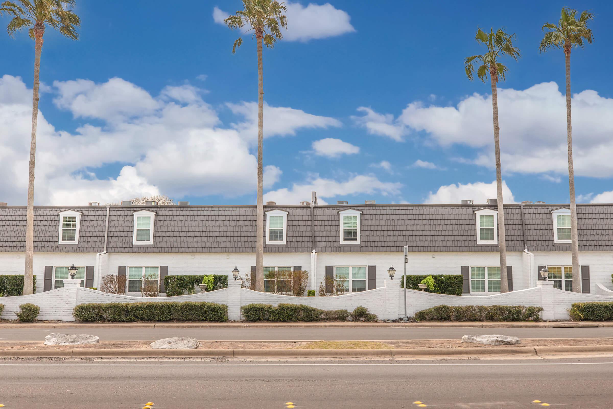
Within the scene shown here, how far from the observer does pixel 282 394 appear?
8523 mm

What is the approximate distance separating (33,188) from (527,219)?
25236 millimetres

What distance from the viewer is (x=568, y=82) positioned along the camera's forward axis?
25.6 metres

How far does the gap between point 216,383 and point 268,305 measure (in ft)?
40.3

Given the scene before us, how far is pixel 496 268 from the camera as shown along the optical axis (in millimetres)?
27750

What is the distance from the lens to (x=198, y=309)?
21438mm

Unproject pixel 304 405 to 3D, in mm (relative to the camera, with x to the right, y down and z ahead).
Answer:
(-33, 3083, 7848)

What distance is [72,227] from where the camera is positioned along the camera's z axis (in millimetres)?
28484

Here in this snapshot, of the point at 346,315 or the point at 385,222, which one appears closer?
the point at 346,315

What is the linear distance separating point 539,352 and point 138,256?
21643 millimetres

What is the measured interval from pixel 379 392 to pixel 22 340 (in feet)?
38.7

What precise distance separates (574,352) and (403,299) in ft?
32.1

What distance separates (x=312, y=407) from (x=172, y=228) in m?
22.1

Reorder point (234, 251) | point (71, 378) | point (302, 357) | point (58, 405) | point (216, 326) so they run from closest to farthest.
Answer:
point (58, 405)
point (71, 378)
point (302, 357)
point (216, 326)
point (234, 251)

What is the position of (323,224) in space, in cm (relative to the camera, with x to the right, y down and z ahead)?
(95, 109, 2823)

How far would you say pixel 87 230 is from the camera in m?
28.3

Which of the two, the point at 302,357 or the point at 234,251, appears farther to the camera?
the point at 234,251

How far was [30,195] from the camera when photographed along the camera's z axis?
23.7 meters

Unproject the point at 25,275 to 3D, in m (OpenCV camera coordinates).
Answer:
(-12.93, 3.25, 23.48)

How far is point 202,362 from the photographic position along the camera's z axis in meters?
11.7

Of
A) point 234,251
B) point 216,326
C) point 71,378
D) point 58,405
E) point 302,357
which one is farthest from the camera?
point 234,251

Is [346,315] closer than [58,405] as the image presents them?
No

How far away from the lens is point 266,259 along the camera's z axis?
91.7 feet
